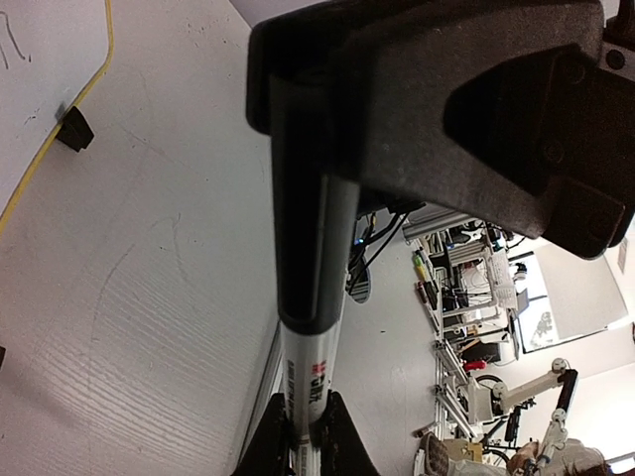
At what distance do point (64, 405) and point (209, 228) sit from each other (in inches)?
7.78

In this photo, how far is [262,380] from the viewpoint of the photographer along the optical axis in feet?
0.977

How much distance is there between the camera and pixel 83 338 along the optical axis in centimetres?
17.8

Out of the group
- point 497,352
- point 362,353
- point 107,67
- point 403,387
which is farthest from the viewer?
point 497,352

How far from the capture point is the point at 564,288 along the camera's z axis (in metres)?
3.881

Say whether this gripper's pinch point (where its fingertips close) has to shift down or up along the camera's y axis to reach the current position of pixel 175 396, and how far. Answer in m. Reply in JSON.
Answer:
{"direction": "down", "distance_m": 0.071}

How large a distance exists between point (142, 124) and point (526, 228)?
297mm

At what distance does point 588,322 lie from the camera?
3.432 m

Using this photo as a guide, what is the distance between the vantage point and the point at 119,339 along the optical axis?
7.84 inches

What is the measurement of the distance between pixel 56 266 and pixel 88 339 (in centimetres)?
5.2

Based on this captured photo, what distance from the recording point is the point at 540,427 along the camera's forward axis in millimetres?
2923

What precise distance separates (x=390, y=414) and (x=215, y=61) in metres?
0.571

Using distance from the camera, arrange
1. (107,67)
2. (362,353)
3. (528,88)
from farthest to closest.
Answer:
(362,353), (107,67), (528,88)

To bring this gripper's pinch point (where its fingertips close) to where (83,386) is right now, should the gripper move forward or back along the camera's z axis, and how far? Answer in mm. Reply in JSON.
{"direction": "forward", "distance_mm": 72}

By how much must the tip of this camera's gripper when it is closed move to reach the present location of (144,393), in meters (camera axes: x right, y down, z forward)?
(-0.116, 0.061, 0.106)

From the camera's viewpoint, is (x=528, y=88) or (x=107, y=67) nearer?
(x=528, y=88)

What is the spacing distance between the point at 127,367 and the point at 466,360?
493.1cm

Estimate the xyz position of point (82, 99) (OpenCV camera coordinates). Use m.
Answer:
(-0.184, -0.108, 0.218)

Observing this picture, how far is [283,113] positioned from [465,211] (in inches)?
1.39

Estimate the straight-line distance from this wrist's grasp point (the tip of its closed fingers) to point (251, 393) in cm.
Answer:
21.7

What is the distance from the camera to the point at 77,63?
0.584 feet

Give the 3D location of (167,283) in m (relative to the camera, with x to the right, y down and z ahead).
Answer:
(-0.112, 0.040, 0.248)

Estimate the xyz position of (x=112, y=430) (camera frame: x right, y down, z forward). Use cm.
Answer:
(-12.9, 13.1, 16.9)

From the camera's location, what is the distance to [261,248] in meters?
0.357

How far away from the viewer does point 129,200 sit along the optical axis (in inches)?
9.41

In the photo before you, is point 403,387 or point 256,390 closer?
point 256,390
